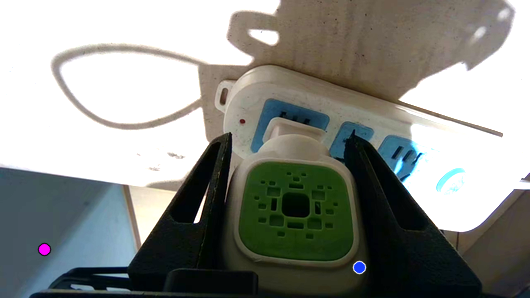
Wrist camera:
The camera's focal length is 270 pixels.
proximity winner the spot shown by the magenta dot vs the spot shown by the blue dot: The spot shown by the blue dot
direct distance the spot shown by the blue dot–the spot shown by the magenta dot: 1087 mm
